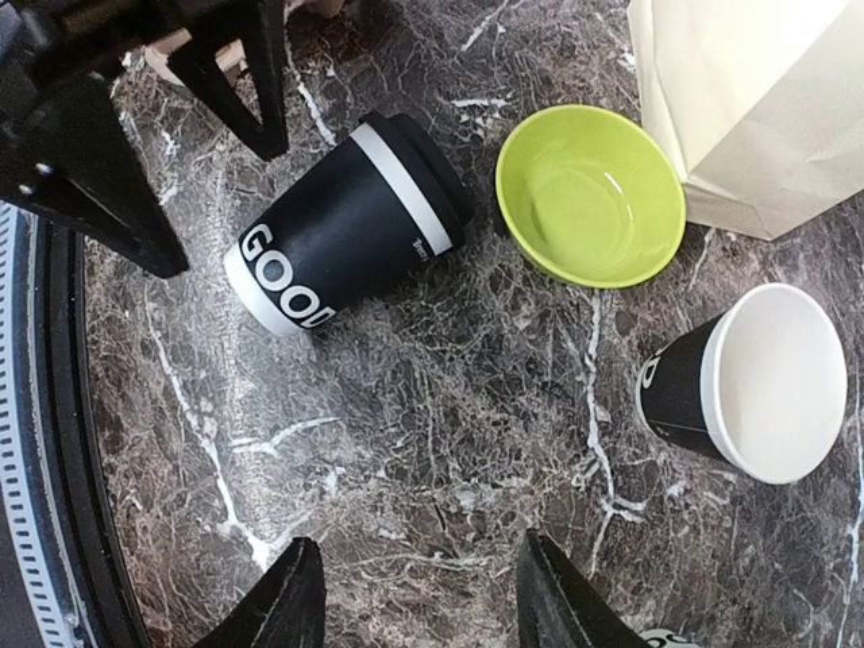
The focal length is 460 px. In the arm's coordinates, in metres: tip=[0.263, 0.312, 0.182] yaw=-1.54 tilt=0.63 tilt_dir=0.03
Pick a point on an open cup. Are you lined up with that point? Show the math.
Open cup: pixel (756, 385)
Spot straight below the gripper: (421, 468)
Error right in the image ≈ 0.144 m
Error up in the image ≈ 0.038 m
Image right, in the arm's axes = (cos(yaw), sin(yaw)) = (cos(-1.54), sin(-1.54)) = (0.031, -1.000)
Image up, in the arm's axes = (-sin(yaw), cos(yaw)) = (1.000, 0.031)
Move = error right × image right + error up × image up = 0.144 × (0.031, -1.000) + 0.038 × (1.000, 0.031) = (0.042, -0.143) m
New position = tip + move = (0.263, 0.312) + (0.042, -0.143) = (0.305, 0.169) m
Length of the move = √(0.042² + (-0.143)²) = 0.149 m
Lined up (within 0.02 m)? 0.149 ≥ 0.02, so no
